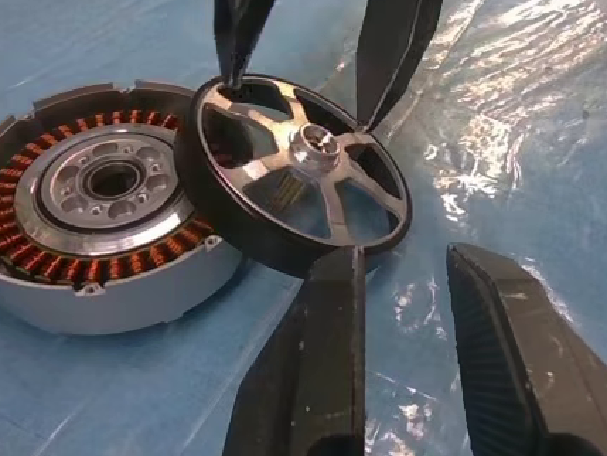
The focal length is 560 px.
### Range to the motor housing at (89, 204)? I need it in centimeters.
about 17.2 cm

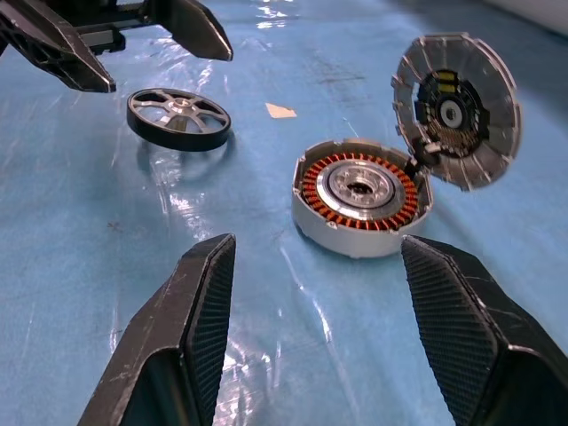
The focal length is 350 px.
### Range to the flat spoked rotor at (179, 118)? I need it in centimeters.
about 28.3 cm

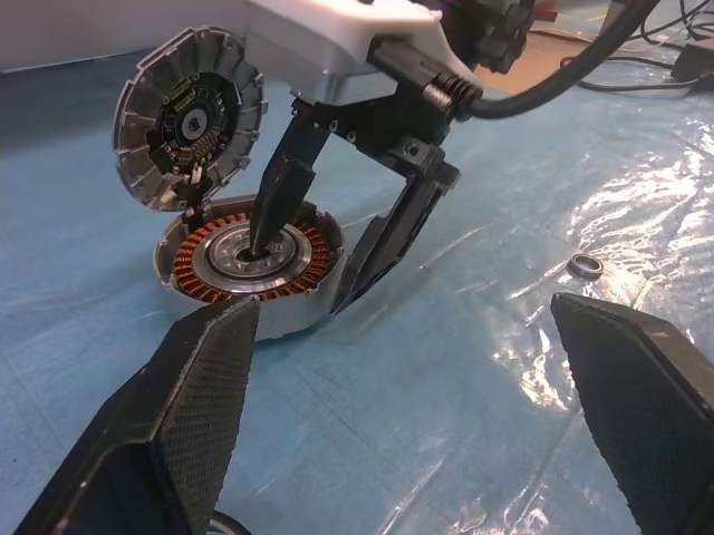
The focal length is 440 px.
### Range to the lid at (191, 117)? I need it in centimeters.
about 21.0 cm

